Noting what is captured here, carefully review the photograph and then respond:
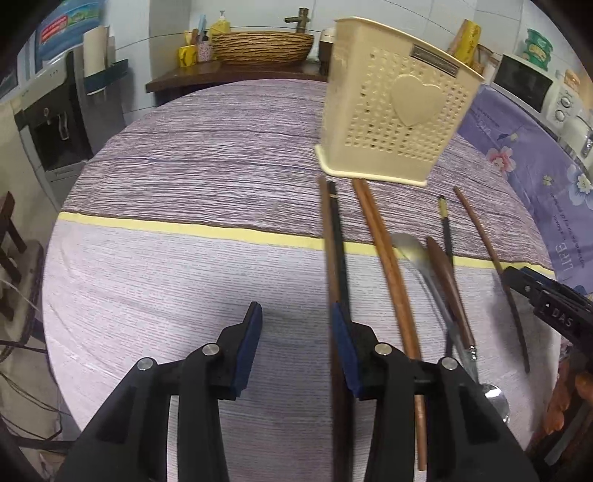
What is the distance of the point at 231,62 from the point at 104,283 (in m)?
0.808

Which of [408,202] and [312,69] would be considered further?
[312,69]

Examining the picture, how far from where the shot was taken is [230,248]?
15.3cm

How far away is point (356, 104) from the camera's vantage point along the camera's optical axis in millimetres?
155

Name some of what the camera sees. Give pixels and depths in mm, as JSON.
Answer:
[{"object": "black chopstick", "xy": [339, 259], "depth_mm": 157}]

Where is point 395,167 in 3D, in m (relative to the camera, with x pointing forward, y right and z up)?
(0.213, 0.104, 0.086)

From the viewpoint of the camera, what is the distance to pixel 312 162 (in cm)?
22.7

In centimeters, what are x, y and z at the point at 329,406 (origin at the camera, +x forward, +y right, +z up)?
(10.1, 1.8, -8.6)

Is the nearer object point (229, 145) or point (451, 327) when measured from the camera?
point (451, 327)

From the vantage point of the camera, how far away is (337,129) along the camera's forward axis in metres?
0.180

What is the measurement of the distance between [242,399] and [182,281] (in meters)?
0.082

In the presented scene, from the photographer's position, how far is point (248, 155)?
22.3 cm

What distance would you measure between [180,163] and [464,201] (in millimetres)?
343

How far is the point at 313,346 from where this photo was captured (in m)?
0.122

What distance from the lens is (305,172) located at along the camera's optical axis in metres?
0.214

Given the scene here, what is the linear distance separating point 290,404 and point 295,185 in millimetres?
173

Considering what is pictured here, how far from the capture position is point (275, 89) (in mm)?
389

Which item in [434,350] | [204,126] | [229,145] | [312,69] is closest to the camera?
[434,350]
